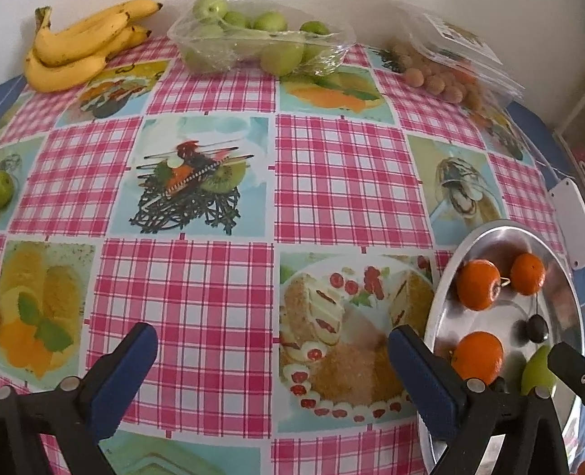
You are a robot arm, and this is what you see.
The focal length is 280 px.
### What's the z-distance of pixel (501, 247) from the camera (meters)? Format: JSON
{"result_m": 0.189}

### For this image, determine the depth of pixel (257, 195). [meters] Format: JSON
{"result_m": 0.196}

### Distance from pixel (231, 116) to pixel (501, 247) (meters)? Format: JSON
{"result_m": 0.261}

### camera to pixel (381, 458) distance pls
[meters] Format: JSON
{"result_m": 0.131}

### How far back from the lens is pixel (103, 129) (meters)? Format: JSON
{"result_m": 0.207}

### Depth reading at pixel (80, 317) (meters)? Format: JSON
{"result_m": 0.142}

